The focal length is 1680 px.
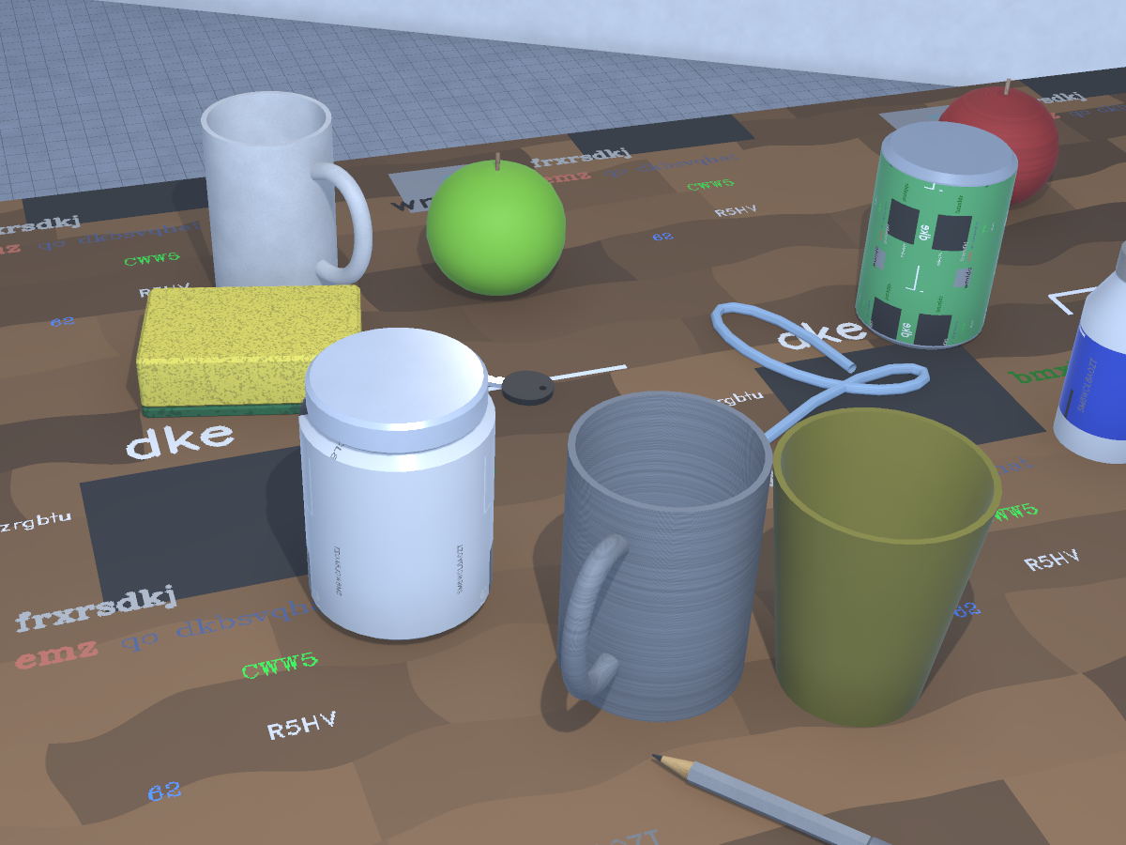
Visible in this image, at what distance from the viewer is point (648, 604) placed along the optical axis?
0.667m

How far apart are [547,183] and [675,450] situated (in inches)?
11.36

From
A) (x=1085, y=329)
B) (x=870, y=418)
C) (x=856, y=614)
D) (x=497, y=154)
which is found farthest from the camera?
(x=497, y=154)

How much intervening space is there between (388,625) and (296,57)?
2.867 metres

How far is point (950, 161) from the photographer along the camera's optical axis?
0.902 metres

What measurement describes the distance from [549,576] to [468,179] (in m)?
0.270

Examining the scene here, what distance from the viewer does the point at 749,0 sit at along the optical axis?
3411 mm

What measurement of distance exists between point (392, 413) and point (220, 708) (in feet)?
0.478

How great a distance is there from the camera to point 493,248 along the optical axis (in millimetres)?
935

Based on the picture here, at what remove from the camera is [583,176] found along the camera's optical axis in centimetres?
111.1

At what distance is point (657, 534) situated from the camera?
25.47 inches

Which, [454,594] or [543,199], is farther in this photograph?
[543,199]

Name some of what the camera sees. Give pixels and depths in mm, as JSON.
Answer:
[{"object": "key", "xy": [524, 387], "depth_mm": 898}]

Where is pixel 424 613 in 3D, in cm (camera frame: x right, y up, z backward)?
(-6.0, -8.2, -72.5)

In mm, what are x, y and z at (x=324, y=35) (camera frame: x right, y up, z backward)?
(-502, 814, -3530)

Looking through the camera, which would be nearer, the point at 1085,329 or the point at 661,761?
the point at 661,761

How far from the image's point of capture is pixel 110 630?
737 mm

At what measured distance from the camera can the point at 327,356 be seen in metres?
0.709
